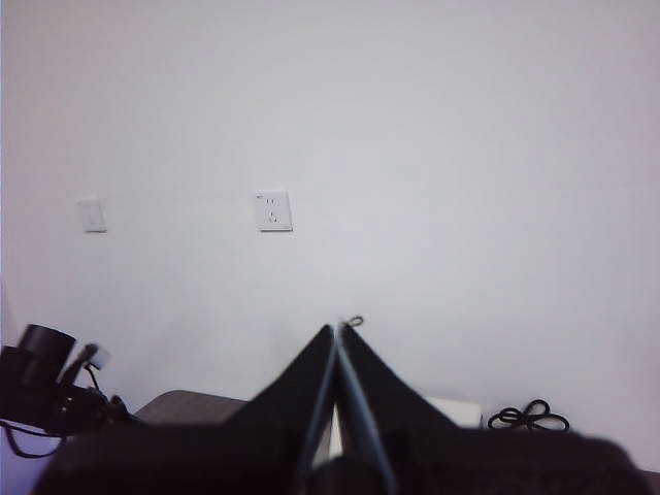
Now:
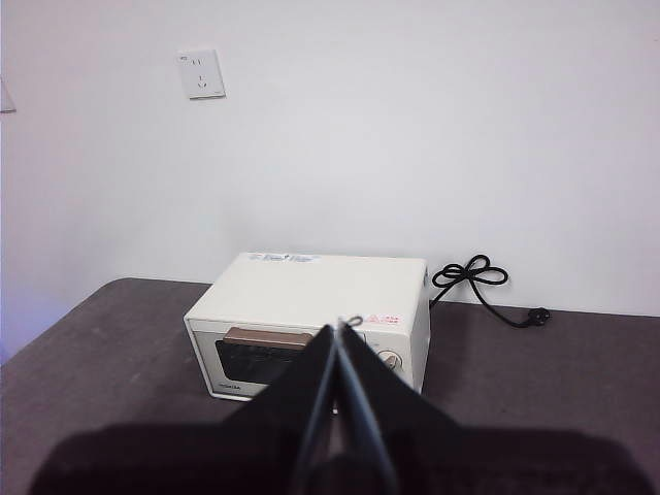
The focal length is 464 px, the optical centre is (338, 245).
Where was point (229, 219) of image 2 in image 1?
[284, 341]
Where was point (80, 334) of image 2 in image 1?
hidden
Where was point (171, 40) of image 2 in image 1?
[250, 182]
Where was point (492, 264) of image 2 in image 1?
[552, 411]
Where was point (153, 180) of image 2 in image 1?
[217, 300]
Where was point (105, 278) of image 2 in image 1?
[161, 390]
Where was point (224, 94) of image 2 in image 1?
[291, 229]
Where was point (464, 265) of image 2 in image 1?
[522, 410]
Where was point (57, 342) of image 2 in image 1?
hidden
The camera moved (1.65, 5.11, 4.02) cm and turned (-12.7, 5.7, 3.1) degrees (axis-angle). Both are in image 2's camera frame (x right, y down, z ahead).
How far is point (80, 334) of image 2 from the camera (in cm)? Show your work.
In image 1: hidden, so can't triangulate
Depth ~ 105.2 cm
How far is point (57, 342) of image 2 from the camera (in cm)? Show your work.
In image 1: hidden, so can't triangulate
Depth ~ 103.4 cm
